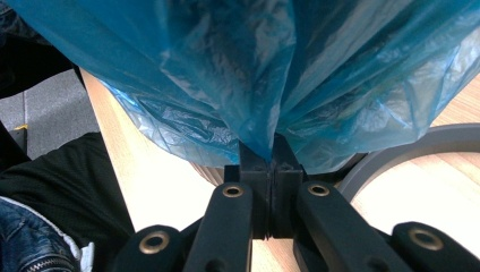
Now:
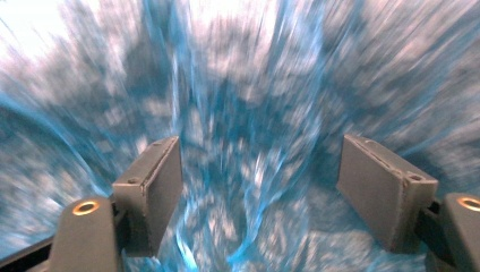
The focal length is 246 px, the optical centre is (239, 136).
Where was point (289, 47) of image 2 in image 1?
out of view
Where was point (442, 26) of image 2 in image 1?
out of view
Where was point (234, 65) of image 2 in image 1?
out of view
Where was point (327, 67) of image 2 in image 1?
out of view
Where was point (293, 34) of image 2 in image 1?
out of view
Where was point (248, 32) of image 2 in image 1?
out of view
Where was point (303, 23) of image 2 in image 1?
out of view
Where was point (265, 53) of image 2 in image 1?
out of view
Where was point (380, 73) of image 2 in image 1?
out of view
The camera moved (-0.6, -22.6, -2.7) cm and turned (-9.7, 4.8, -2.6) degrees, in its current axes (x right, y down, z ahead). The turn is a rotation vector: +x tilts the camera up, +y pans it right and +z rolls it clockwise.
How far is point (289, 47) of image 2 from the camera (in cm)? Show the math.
Same point in image 1: out of view, so can't triangulate
Depth by eye ≈ 8.9 cm
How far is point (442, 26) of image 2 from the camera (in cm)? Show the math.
Same point in image 1: out of view, so can't triangulate
Depth by eye ≈ 7.6 cm
